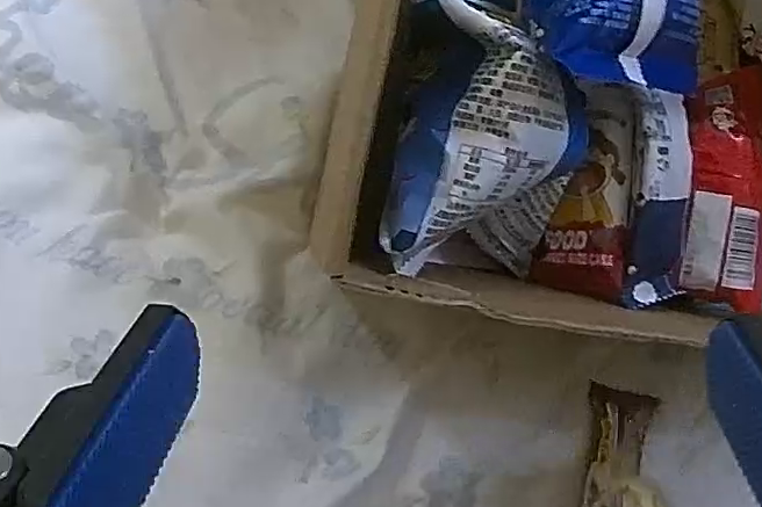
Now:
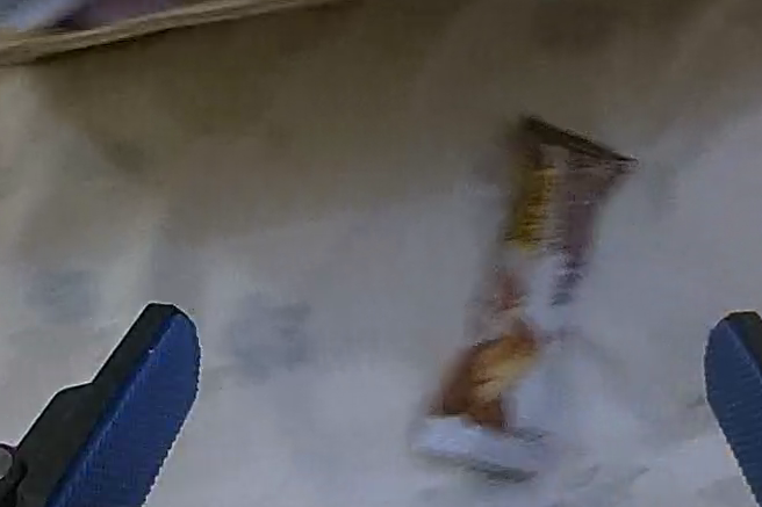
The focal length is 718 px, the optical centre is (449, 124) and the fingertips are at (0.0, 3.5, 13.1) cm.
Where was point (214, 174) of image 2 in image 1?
[447, 375]
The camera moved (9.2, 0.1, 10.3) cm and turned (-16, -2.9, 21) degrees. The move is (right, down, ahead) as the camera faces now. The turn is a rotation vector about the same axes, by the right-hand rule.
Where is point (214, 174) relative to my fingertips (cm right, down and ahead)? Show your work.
Same point in image 1: (447, 375)
Lens distortion: small
Without the rotation = (447, 375) rotated by (16, 2.9, -21) degrees = (532, 148)
Shift in x = 532 - 214 = 318 px
Pixels from centre = 532 - 449 = 83 px
Depth = (focal length · move right - pixels from centre · move ahead) / shift = (718 · 9.2 - 83 · 10.3) / 318 = (6605.6 - 854.9) / 318 = 5750.7 / 318 = 18.1 cm
Right of the camera ≈ -6.2 cm
Down from the camera ≈ 1.3 cm
From the fingertips = (right, down, depth) - fingertips = (-6.2, 1.3, 18.1) - (0.0, 3.5, 13.1) = (-6.2, -2.2, 5.0) cm
Between the fingers? no
